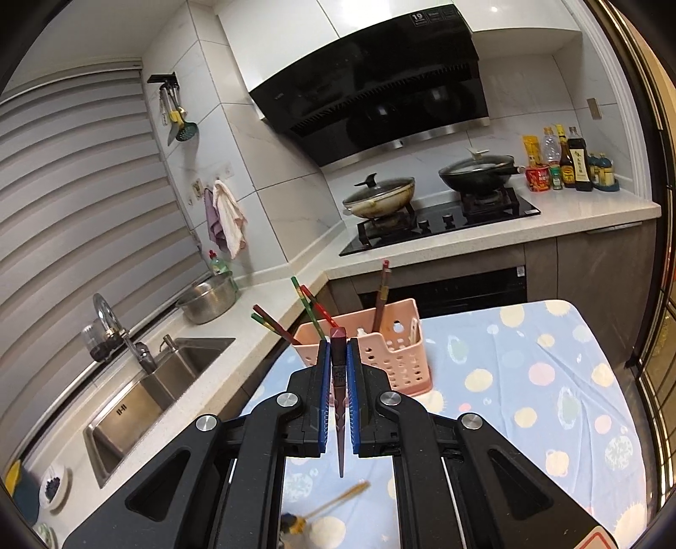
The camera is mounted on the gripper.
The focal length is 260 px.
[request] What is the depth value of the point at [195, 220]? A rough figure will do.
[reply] Approximately 107 centimeters
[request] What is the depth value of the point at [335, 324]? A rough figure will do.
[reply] Approximately 40 centimeters
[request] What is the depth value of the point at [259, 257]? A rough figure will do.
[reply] Approximately 102 centimeters
